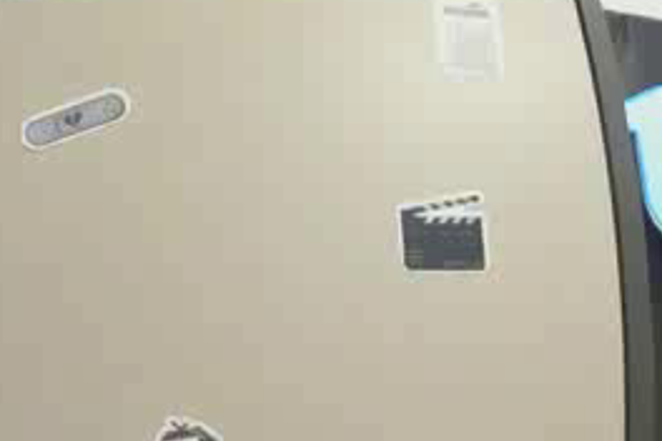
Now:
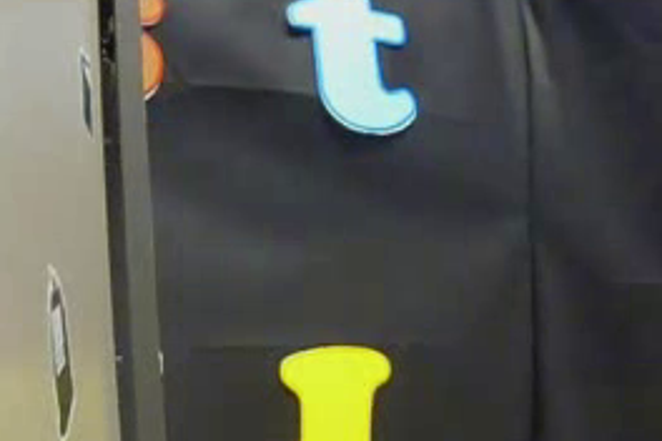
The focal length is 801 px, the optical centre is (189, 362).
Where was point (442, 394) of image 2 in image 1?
out of view
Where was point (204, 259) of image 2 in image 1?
hidden
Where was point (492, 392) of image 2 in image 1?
out of view
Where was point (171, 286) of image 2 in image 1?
hidden
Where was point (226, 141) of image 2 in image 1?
hidden
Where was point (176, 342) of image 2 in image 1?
out of view
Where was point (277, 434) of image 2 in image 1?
out of view
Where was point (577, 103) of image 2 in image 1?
out of view
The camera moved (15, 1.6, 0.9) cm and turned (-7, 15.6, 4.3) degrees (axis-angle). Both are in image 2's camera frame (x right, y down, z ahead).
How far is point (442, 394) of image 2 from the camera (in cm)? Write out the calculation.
Match in image 1: out of view, so can't triangulate
Depth: about 109.3 cm
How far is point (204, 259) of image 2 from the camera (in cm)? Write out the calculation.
Match in image 1: hidden, so can't triangulate
Depth: about 100.4 cm
